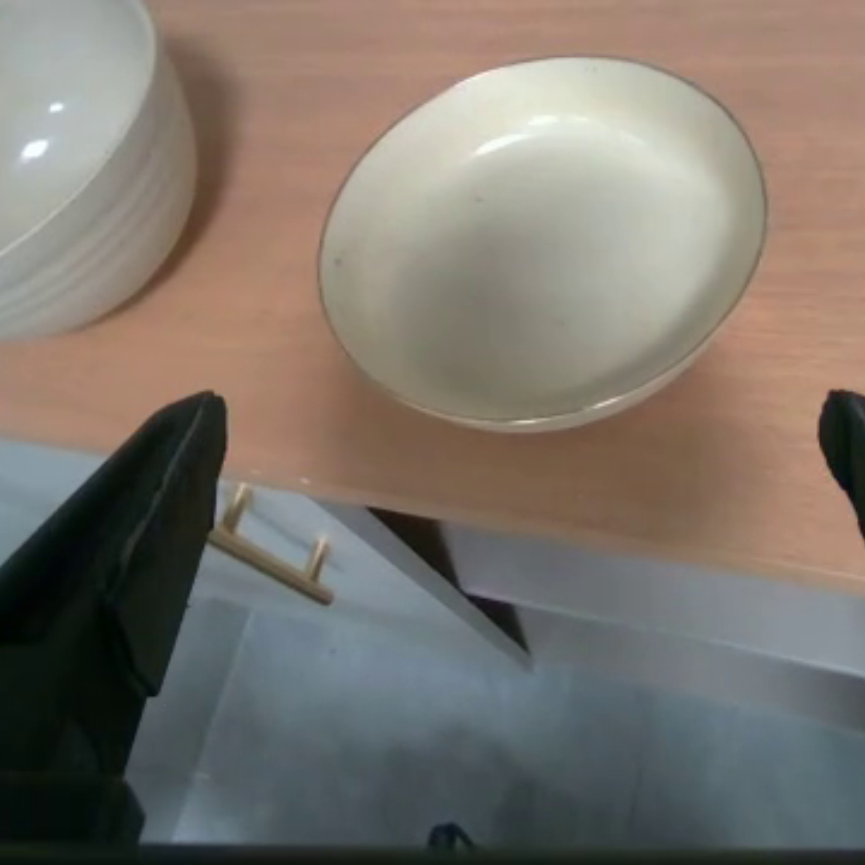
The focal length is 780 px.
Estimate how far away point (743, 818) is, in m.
0.834
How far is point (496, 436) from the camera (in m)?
0.265
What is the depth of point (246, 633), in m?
1.081
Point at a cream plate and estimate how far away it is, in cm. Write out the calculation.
Position in the image: (539, 253)
Endpoints: (417, 406), (667, 74)
Apparent size = √((667 - 417)² + (406 - 74)²) = 416 px
Physical size ≈ 15.2 cm
Distance from the camera = focal length × physical size / apparent size = 780 × 15.2 / 416 = 28.5 cm
